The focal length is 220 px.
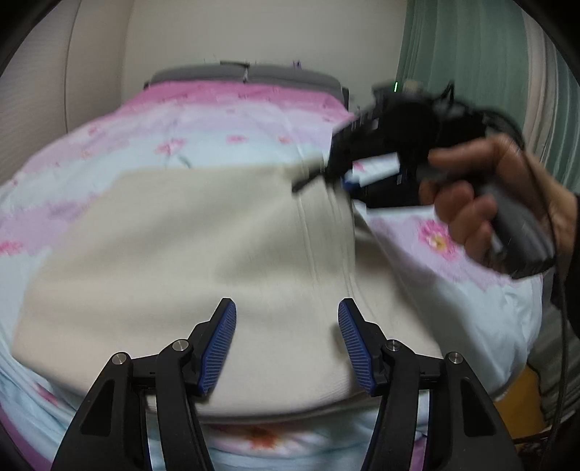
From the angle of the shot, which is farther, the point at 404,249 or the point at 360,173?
the point at 360,173

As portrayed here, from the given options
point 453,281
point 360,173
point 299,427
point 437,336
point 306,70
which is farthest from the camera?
point 306,70

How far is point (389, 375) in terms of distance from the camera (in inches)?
2.43

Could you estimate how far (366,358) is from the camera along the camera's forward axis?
7.2 centimetres

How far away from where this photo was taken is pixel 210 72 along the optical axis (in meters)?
1.426

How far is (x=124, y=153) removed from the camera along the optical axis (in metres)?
0.345

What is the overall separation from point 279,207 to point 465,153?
153 mm

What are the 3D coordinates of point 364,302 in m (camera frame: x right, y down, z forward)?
(0.059, 0.042, 0.159)

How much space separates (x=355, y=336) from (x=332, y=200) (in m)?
0.128

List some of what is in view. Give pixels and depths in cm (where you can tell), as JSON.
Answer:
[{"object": "green curtain", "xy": [471, 54]}, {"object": "grey headboard", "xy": [247, 74], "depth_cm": 154.6}]

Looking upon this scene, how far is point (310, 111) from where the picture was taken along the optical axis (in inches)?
35.46

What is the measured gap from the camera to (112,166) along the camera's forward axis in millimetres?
307

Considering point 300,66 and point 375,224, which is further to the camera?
point 300,66

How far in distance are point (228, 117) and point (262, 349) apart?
61.0 centimetres

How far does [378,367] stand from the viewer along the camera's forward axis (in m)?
0.066

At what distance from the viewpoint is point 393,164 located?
0.500 m

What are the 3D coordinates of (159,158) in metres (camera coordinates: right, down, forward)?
(-0.233, -0.161, 0.340)

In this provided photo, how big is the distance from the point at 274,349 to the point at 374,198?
0.486 feet
